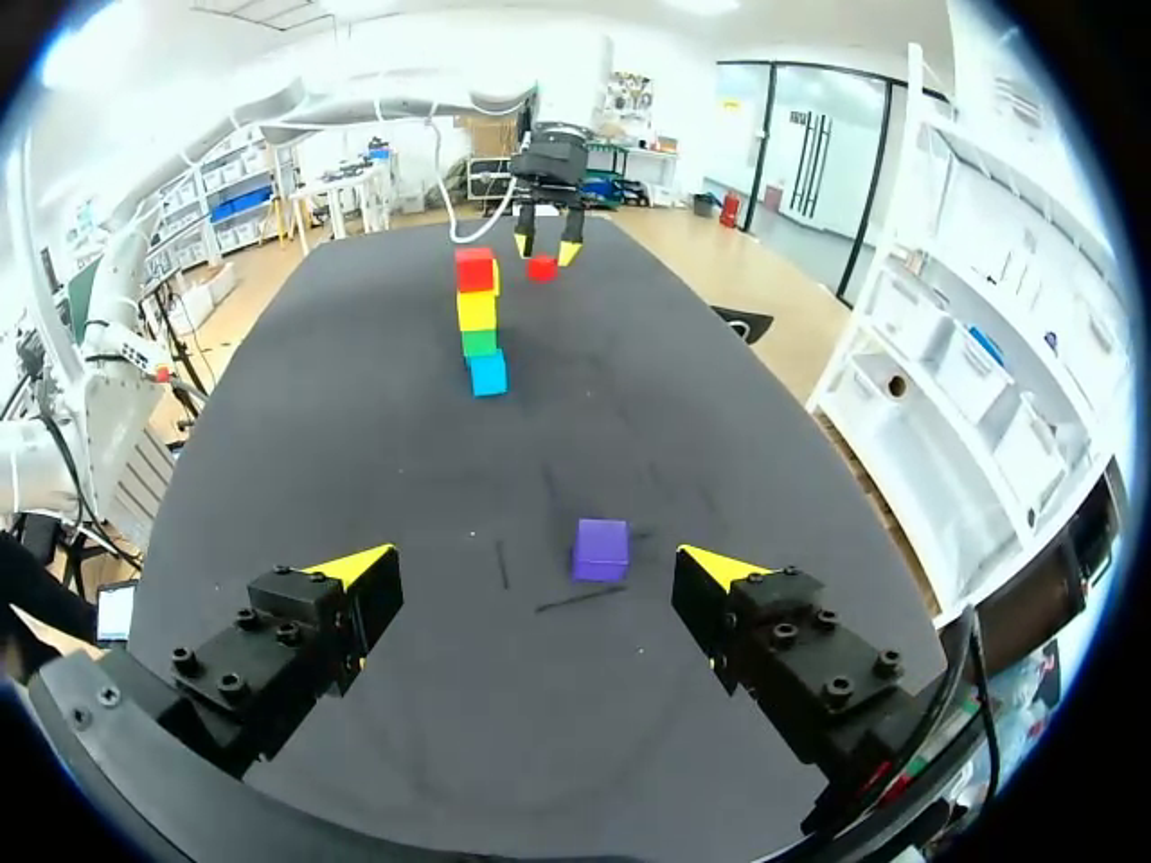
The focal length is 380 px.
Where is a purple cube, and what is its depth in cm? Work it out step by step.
Position in the image: (603, 549)
Endpoints: (572, 549), (630, 553)
Size in the image = √((630 - 572)² + (553 - 549)²) = 58 px
Physical size ≈ 3.3 cm
Distance = focal length · physical size / size in the image = 380 · 3.3 / 58 = 21.6 cm
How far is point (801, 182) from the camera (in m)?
2.598
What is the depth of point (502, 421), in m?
0.321
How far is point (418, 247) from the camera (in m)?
0.620
